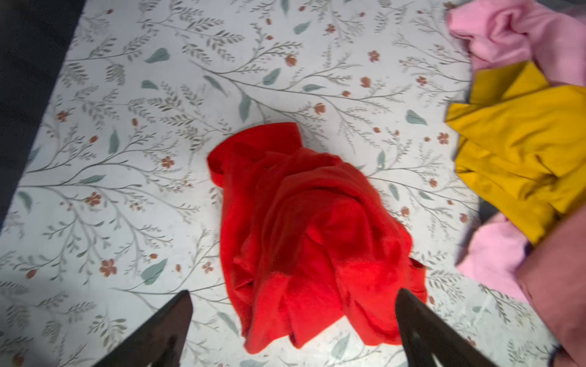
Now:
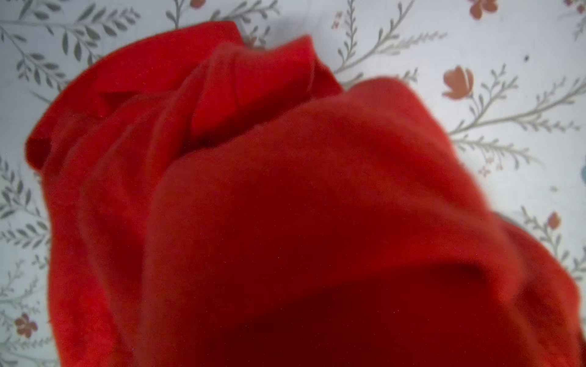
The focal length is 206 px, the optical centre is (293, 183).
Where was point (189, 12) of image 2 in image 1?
[266, 41]
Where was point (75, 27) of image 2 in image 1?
[214, 37]
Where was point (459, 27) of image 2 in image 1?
[366, 63]
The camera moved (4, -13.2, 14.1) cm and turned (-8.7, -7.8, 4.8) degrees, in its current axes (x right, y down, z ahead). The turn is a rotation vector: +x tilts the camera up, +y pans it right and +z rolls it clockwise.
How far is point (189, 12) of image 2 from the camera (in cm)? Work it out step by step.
Same point in image 1: (266, 41)
Lens distortion: small, but non-square pixels can throw off triangulation
Estimated depth ≈ 11.3 cm
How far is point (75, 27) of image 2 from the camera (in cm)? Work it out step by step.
Same point in image 1: (214, 37)
Lens distortion: small, but non-square pixels can throw off triangulation
Estimated depth ≈ 11.9 cm
